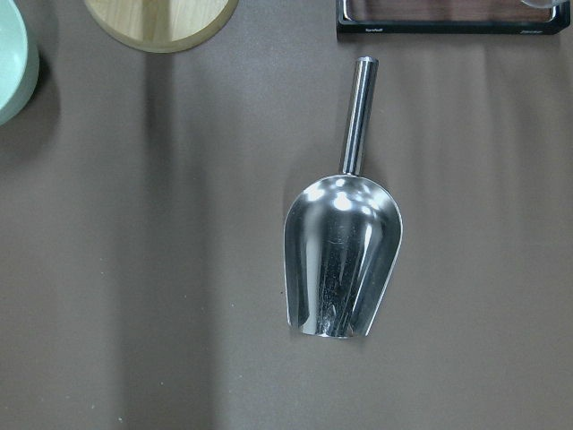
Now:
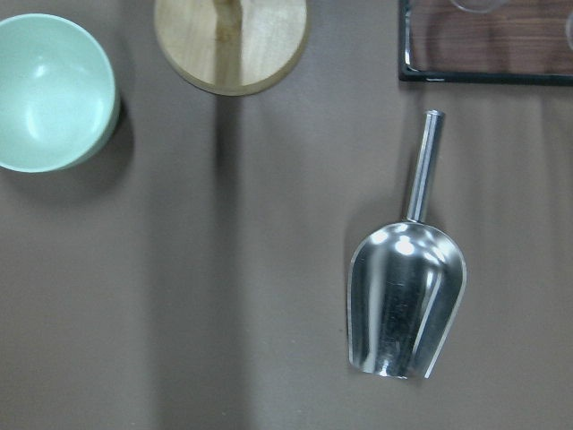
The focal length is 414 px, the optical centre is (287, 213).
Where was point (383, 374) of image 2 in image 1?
[325, 335]
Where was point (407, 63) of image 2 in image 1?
[344, 12]
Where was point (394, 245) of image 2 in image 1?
[331, 202]
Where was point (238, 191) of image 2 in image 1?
[171, 152]
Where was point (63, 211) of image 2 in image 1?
out of view
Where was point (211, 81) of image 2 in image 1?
[139, 37]
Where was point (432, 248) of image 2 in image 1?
[369, 202]
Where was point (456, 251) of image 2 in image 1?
[392, 203]
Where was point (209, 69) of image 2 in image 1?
[135, 24]
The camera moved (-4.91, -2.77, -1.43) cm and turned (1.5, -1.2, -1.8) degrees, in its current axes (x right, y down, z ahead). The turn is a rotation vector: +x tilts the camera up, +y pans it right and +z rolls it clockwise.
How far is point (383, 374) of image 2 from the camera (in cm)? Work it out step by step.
Match in image 1: (325, 335)
Lens distortion: small
Corrected for the turn = (325, 335) rotated by (-1.5, 1.2, 1.8) degrees = (330, 348)
Disparity in x = 330 - 383 = -53 px
Pixels from centre = 330 - 287 = 43 px
Depth = (focal length * move right - pixels from centre * move ahead) / disparity = (414 * (-4.91) - 43 * (-1.43)) / (-53) = (-2032.74 - (-61.49)) / (-53) = -1971.25 / (-53) = 37.2 cm
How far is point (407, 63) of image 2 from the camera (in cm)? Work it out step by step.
Match in image 1: (344, 12)
Lens distortion: small
Corrected for the turn = (344, 12) rotated by (-1.5, 1.2, 1.8) degrees = (358, 27)
Disparity in x = 358 - 407 = -49 px
Pixels from centre = 358 - 287 = 71 px
Depth = (focal length * move right - pixels from centre * move ahead) / disparity = (414 * (-4.91) - 71 * (-1.43)) / (-49) = (-2032.74 - (-101.53)) / (-49) = -1931.21 / (-49) = 39.4 cm
